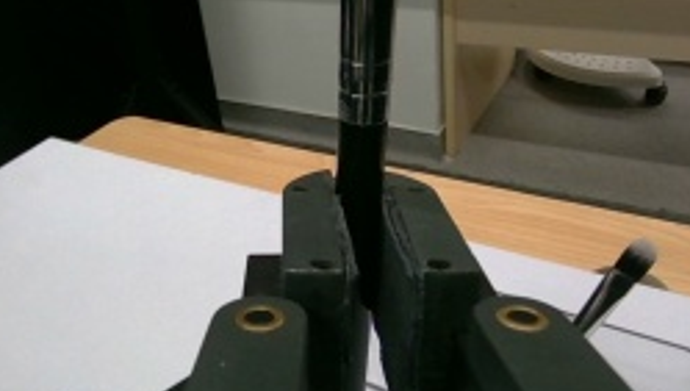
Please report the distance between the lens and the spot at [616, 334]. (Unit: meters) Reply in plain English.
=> Estimated at 0.22 meters.
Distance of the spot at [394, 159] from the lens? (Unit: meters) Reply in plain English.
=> Approximately 1.65 meters.
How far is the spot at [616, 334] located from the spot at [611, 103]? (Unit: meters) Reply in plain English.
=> Roughly 1.71 meters in a straight line.
